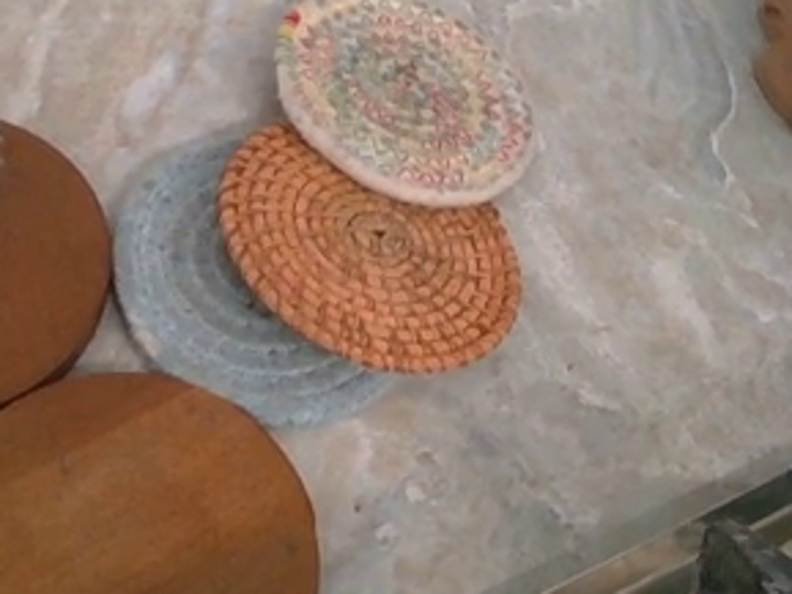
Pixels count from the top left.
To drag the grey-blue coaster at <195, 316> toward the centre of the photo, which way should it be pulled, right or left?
right
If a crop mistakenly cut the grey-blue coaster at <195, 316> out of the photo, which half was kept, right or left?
right
